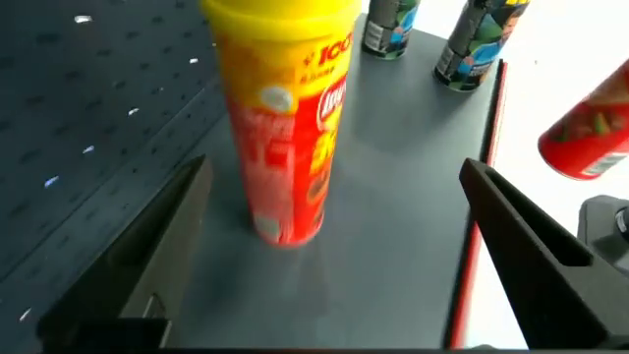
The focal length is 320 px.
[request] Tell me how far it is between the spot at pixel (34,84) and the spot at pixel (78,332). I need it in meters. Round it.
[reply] 0.19 m.
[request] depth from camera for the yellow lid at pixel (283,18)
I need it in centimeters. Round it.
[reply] 12 cm.
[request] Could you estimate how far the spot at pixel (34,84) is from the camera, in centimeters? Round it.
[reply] 18 cm.
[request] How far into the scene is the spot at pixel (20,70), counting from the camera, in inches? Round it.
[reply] 7 in.
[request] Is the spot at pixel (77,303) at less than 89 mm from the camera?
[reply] Yep.
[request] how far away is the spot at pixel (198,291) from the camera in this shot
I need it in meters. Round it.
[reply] 0.26 m.
